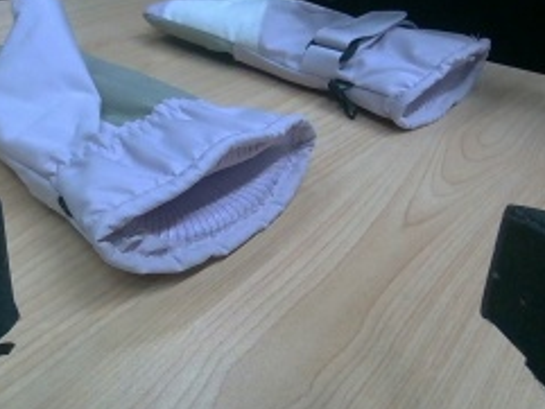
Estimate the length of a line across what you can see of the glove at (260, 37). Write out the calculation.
Actual size ≈ 24.7 cm
Opposite edges: (145, 11), (471, 85)
Size in the image = sqrt((471 - 145)^2 + (85 - 11)^2) = 334 px
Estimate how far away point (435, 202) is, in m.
0.23
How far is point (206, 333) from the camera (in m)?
0.16
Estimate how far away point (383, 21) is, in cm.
32.4
